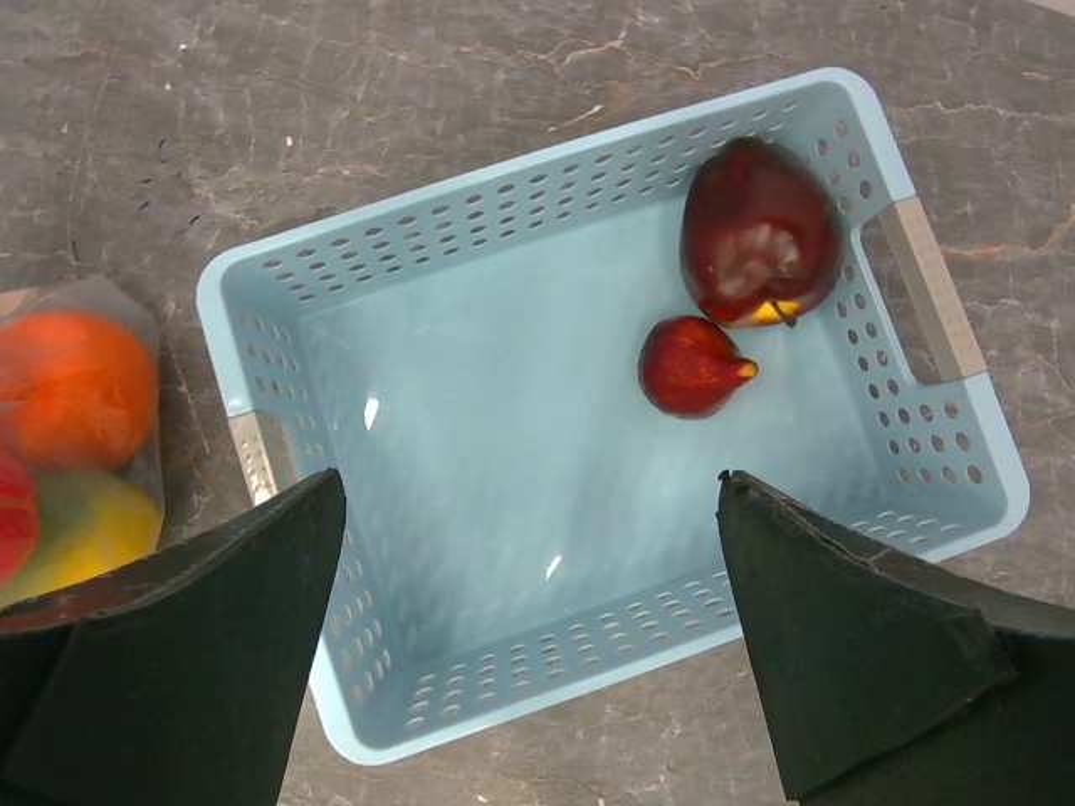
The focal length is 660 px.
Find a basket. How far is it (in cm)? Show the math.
Position in the image: (555, 155)
Edge pixels: (526, 156), (691, 653)
Span in the image = sqrt((691 - 526)**2 + (653 - 156)**2) = 524 px
Actual span ~ 21.0 cm
Distance = focal length * actual span / span in the image = 660 * 21.0 / 524 = 26.5 cm
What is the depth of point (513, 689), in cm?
26.5
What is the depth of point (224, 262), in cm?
26.0
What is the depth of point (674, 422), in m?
0.342
